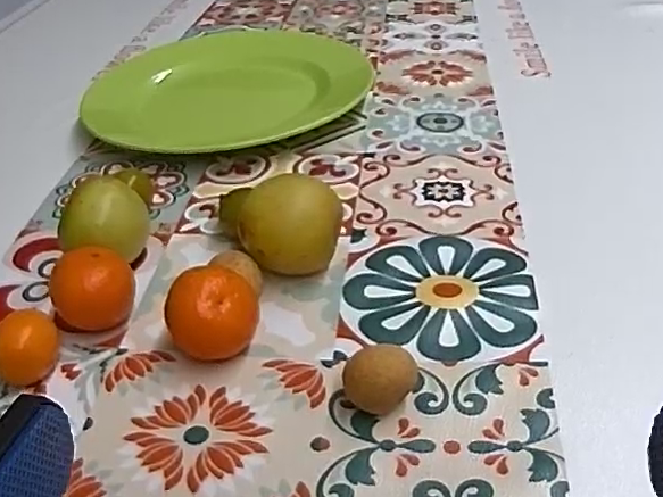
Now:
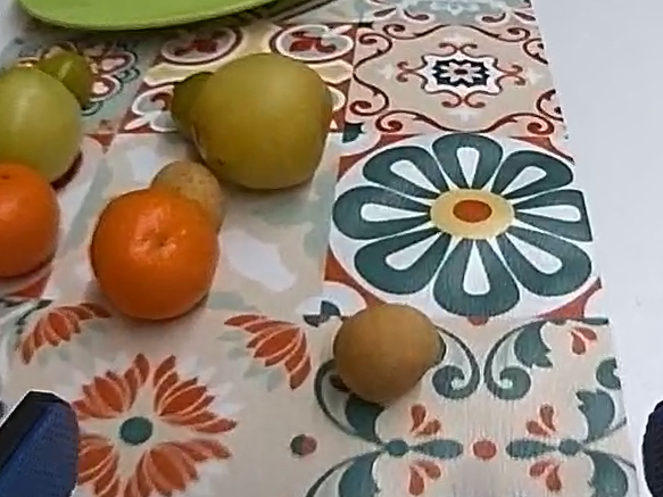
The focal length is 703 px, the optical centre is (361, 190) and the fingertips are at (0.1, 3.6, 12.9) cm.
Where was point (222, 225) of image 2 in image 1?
[260, 298]
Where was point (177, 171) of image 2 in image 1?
[227, 257]
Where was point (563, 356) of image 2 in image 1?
[512, 387]
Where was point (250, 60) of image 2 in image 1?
[279, 180]
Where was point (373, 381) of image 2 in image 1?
[370, 397]
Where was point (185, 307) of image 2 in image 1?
[234, 352]
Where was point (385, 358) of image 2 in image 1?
[378, 379]
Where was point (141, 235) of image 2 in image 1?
[205, 296]
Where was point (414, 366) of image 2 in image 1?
[400, 389]
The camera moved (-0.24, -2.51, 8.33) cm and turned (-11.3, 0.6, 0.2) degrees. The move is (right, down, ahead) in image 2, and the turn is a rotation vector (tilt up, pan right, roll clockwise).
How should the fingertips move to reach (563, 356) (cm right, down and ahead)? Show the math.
In image 1: (512, 387)
Lens distortion: small
Without the rotation = (512, 387) rotated by (11.3, -0.6, -0.2) degrees = (500, 243)
Parallax in y = 243 - 356 = -113 px
Pixels from centre = 243 - 190 = 53 px
Depth = (focal length * move down - pixels from centre * move ahead) / parallax = (703 * (-2.51) - 53 * 8.33) / (-113) = (-1764.53 - 441.49) / (-113) = -2206.02 / (-113) = 19.5 cm
Right of the camera ≈ 5.9 cm
Down from the camera ≈ 4.8 cm
From the fingertips = (right, down, depth) - fingertips = (5.9, 4.8, 19.5) - (0.1, 3.6, 12.9) = (5.8, 1.2, 6.6) cm
Between the fingers? no
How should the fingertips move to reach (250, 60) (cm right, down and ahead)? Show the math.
In image 1: (279, 180)
Lens distortion: too large to triangulate
Depth ≈ 24.2 cm
Right of the camera = (x - centre x) * depth / focal length = (250 - 361) * 24.2 / 703 = -3.8 cm
Down from the camera = (y - centre y) * depth / focal length = (60 - 190) * 24.2 / 703 = -4.5 cm
From the fingertips = (right, down, depth) - fingertips = (-3.8, -4.5, 24.2) - (0.1, 3.6, 12.9) = (-3.9, -8.1, 11.3) cm
Between the fingers? no
